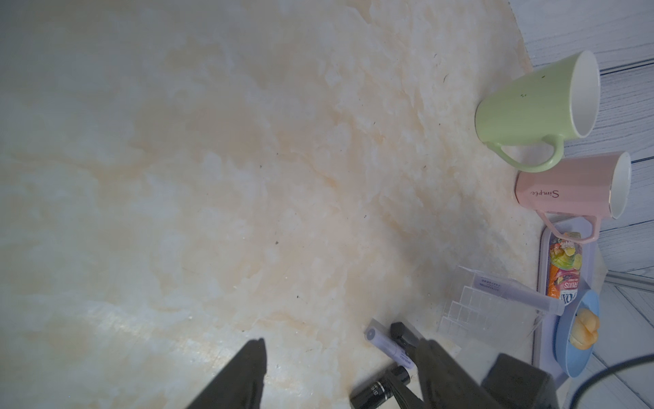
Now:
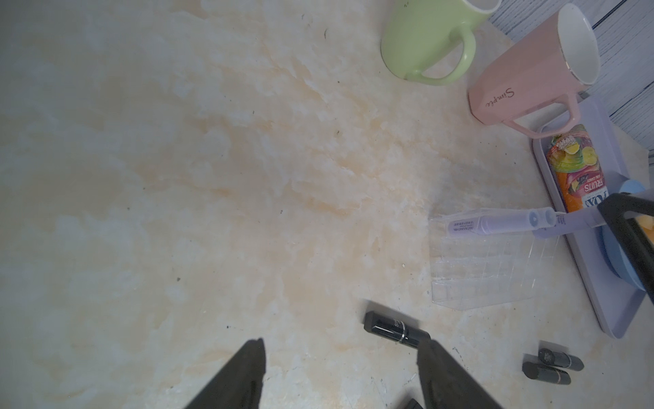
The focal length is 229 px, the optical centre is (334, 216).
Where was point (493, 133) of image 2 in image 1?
[521, 213]
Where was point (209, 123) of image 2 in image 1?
[341, 117]
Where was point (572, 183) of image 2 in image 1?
[559, 277]
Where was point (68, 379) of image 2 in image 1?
[173, 294]
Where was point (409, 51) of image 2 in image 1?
[503, 128]
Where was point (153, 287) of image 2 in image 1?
[257, 242]
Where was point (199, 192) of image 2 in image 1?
[314, 175]
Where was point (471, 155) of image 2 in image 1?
[502, 226]
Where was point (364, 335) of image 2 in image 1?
[385, 340]
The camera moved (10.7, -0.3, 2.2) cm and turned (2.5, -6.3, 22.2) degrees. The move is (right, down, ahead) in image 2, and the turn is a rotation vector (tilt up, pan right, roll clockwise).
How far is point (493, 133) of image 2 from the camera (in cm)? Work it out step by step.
In image 1: (521, 213)
Lens distortion: small
With the camera's turn undone = (521, 213) rotated by (-2.5, 6.3, -22.2) degrees = (550, 141)
Disparity in x = 550 − 493 = 57 px
Pixels from centre = 550 − 334 = 216 px
Depth = (focal length × move right − pixels from centre × move ahead) ÷ disparity = (229 × 10.7 − 216 × 2.2) ÷ 57 = (2450.3 − 475.2) ÷ 57 = 1975.1 ÷ 57 = 34.7 cm
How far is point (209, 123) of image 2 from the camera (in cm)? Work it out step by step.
In image 1: (341, 117)
Lens distortion: small, but non-square pixels can throw off triangulation
Estimated depth ≈ 19.9 cm
